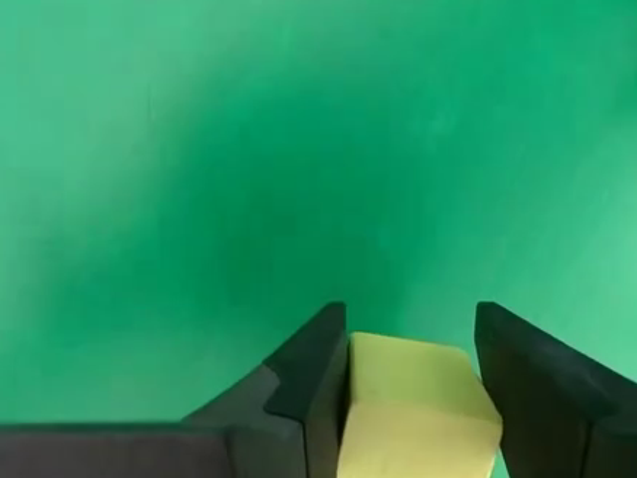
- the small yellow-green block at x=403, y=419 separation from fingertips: 1.1 inches
